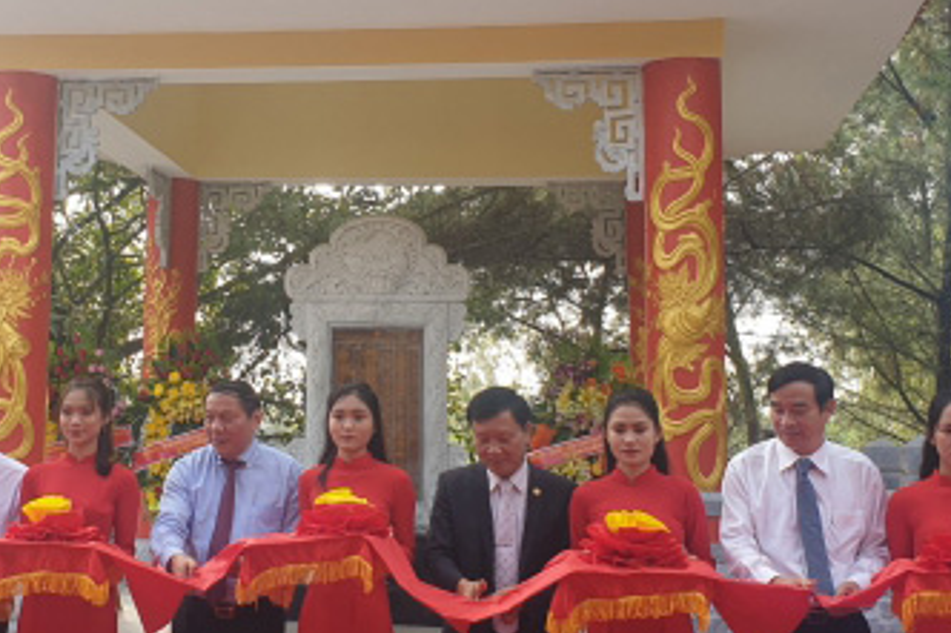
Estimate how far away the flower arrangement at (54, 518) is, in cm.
412.7
